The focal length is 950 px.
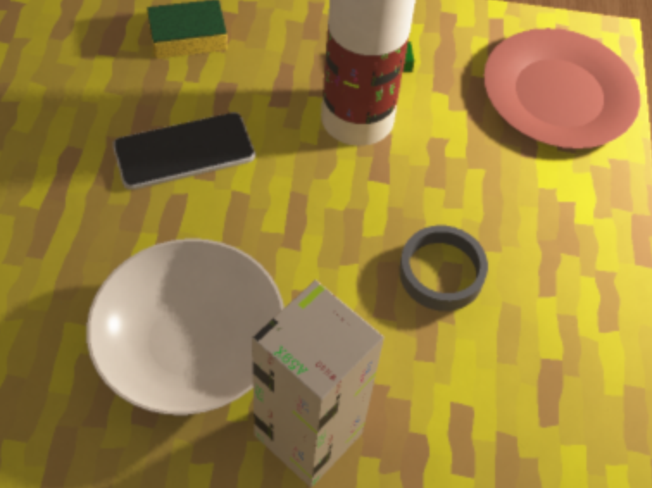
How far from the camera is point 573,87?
117.2 cm

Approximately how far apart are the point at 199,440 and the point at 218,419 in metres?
0.026

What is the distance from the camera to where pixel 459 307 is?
0.999 metres

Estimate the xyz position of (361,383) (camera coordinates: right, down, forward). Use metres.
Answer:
(0.029, 0.115, 0.787)

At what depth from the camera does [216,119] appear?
1109 mm

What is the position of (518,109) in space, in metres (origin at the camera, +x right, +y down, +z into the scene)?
(0.235, -0.164, 1.141)

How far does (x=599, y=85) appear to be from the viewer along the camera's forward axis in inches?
46.28

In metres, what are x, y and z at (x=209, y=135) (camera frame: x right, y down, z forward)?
(-0.134, -0.126, 1.096)

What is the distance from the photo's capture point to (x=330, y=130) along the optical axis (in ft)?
3.642

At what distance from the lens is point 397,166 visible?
1.097 m

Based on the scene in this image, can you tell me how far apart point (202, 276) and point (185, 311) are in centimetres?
4.0

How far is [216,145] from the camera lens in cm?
108.9

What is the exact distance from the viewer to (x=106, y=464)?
2.951ft

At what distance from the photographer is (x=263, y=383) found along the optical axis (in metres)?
0.796
